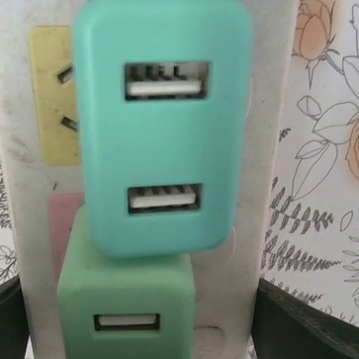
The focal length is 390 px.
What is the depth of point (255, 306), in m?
0.136
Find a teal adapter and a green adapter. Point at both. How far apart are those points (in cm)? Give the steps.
Teal adapter: at (163, 129), depth ~ 6.2 cm
Green adapter: at (126, 345), depth ~ 8.0 cm
Difference across the image ~ 4.0 cm
Depth difference = 8.0 - 6.2 = 1.8 cm
Straight-line distance = sqrt(difference across the image**2 + depth difference**2) = sqrt(4.0**2 + 1.8**2) = 4.4 cm
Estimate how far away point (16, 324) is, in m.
0.126
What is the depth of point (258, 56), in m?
0.092
